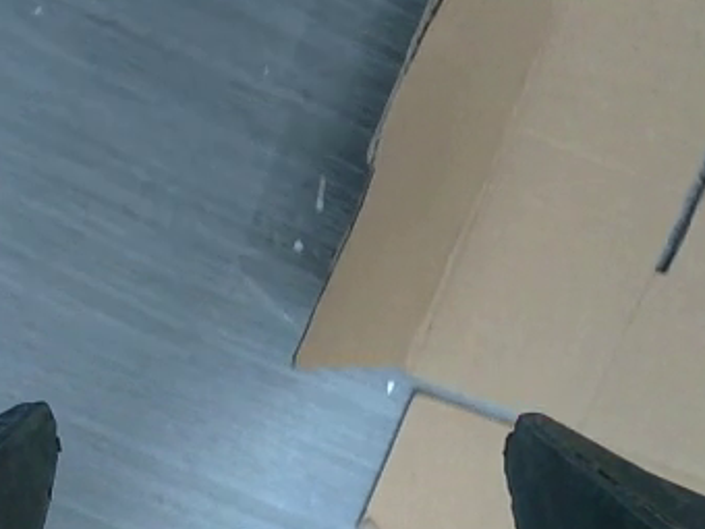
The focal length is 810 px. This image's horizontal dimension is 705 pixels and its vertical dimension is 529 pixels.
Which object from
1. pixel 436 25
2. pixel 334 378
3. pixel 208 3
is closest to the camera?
pixel 436 25

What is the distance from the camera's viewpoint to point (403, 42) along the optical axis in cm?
25.2

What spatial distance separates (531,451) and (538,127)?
0.483 feet

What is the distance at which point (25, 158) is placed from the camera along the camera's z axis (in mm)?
248

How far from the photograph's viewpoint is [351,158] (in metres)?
0.256

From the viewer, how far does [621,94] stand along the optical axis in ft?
0.853

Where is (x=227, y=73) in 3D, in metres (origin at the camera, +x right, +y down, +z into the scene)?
(-0.038, -0.058, 0.249)

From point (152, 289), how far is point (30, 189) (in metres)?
0.049

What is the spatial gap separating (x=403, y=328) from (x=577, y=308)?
0.057m

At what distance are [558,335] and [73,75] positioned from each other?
6.85 inches

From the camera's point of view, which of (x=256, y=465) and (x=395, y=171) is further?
(x=256, y=465)

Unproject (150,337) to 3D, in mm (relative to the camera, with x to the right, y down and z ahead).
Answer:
(-66, 24, 259)

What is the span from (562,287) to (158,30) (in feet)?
0.492

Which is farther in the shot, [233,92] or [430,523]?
[430,523]

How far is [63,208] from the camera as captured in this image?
251 millimetres

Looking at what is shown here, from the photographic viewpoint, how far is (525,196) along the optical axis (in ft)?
0.861

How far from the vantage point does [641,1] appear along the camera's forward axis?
0.840ft

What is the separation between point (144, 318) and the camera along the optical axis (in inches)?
10.18

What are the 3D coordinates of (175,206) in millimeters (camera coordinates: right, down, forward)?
(-56, -18, 254)

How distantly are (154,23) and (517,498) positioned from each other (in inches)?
6.95

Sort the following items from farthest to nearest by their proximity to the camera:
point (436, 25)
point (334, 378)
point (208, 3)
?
point (334, 378), point (208, 3), point (436, 25)

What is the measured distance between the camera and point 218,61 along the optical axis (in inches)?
9.77

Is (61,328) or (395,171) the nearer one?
(395,171)
